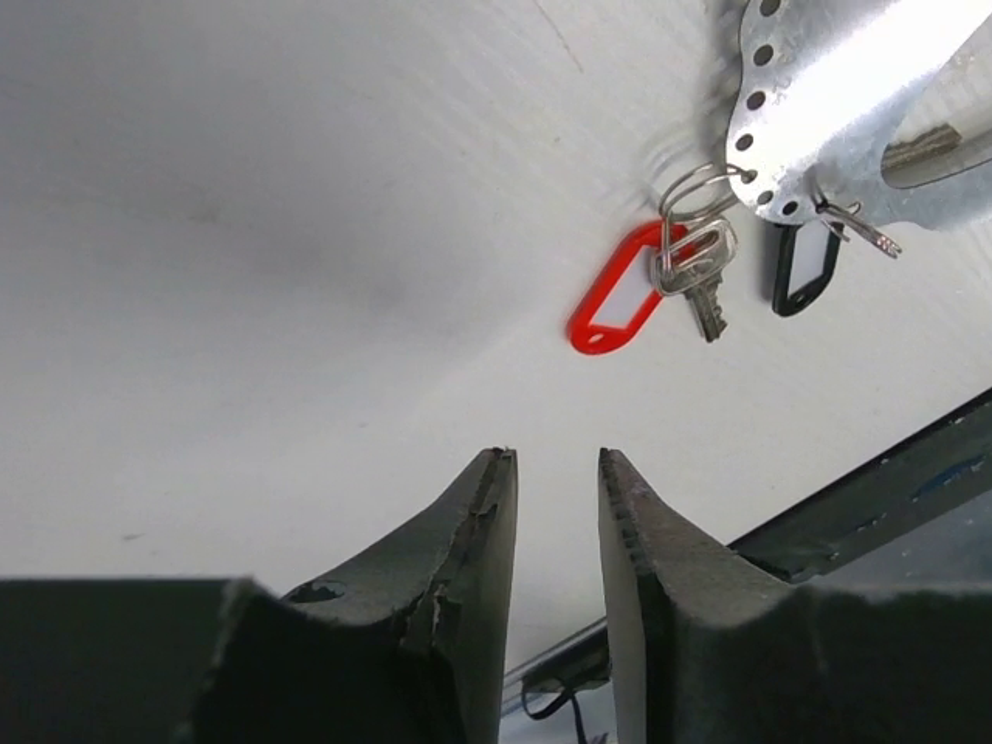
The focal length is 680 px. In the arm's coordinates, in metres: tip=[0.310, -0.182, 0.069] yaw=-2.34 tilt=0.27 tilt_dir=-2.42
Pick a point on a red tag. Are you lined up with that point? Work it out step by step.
Red tag: pixel (620, 301)
Spot straight below the gripper: (508, 302)
Gap right in the picture ≈ 0.032 m
Gap up in the picture ≈ -0.007 m
Picture right, in the arm's axes = (cos(yaw), sin(yaw)) = (cos(-2.34), sin(-2.34)) = (-0.696, -0.718)
Picture up, in the arm's axes = (-sin(yaw), cos(yaw)) = (0.718, -0.696)
Move = gap right × picture right + gap up × picture up = 0.032 × (-0.696, -0.718) + (-0.007) × (0.718, -0.696) = (-0.027, -0.018) m
Goal = tip + move = (0.310, -0.182) + (-0.027, -0.018) = (0.283, -0.200) m
Length of the move = √((-0.027)² + (-0.018)²) = 0.032 m
Lined up (within 0.02 m)? 0.032 ≥ 0.02, so no
